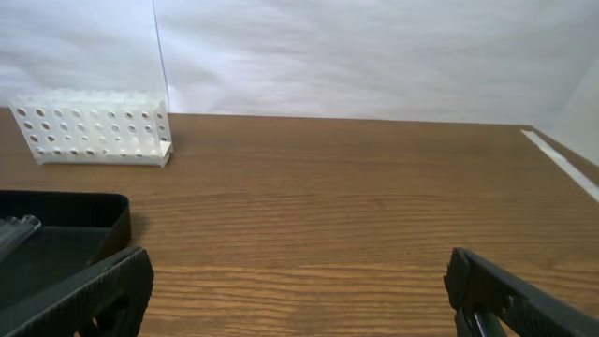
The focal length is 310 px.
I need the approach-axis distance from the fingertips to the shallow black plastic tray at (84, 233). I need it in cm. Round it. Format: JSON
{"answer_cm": 18}
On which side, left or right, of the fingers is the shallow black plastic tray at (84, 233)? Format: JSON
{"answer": "left"}
